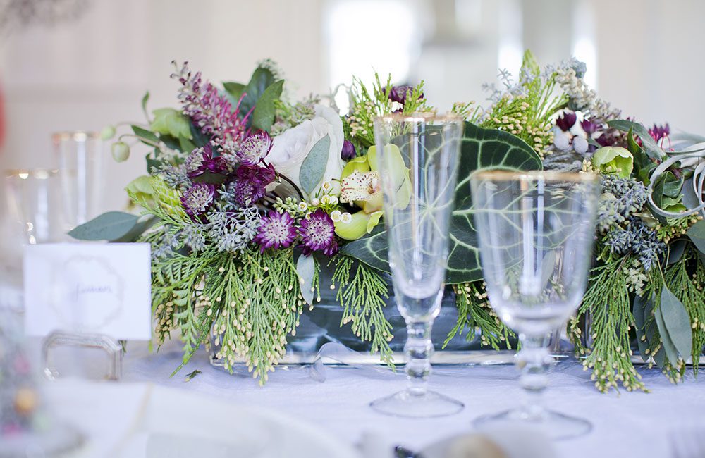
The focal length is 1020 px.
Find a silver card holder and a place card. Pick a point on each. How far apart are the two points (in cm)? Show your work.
Silver card holder: at (81, 356), depth ≈ 70.4 cm
Place card: at (88, 289), depth ≈ 74.8 cm
Offset across the image ≈ 4.3 cm
Depth offset = 74.8 - 70.4 = 4.4 cm
Total distance = √(offset across the image² + depth offset²) = √(4.3² + 4.4²) = 6.2 cm
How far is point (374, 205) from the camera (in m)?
0.793
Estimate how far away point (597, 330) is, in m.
0.771
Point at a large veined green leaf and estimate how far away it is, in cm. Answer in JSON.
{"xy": [462, 214], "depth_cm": 78.3}
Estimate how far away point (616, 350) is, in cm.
75.5
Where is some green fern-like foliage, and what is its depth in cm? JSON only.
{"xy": [364, 304], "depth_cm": 80.1}
